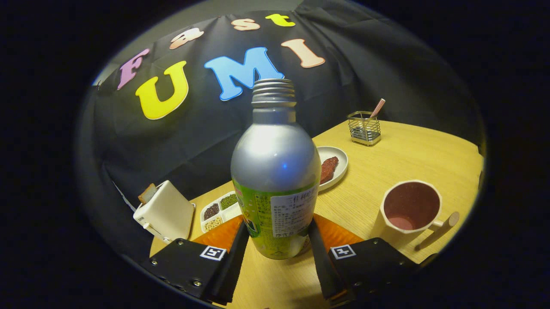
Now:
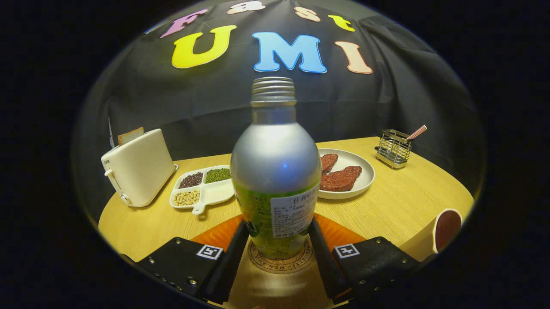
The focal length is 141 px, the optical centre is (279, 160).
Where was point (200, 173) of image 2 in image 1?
[215, 203]
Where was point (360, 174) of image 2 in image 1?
[337, 163]
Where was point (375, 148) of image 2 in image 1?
[350, 131]
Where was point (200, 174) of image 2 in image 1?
[215, 204]
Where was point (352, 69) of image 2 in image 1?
[306, 65]
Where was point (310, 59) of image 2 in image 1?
[266, 71]
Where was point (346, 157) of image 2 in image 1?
[322, 151]
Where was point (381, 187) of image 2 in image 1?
[359, 167]
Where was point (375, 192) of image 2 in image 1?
[354, 174]
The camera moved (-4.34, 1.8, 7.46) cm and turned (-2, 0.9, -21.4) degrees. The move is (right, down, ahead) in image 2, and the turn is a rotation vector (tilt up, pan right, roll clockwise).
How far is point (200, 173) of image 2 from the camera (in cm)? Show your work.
Same point in image 1: (215, 203)
Lens distortion: too large to triangulate
Estimated depth ≈ 31.5 cm
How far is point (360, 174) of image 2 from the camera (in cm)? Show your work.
Same point in image 1: (337, 163)
Lens distortion: too large to triangulate
Estimated depth ≈ 27.4 cm
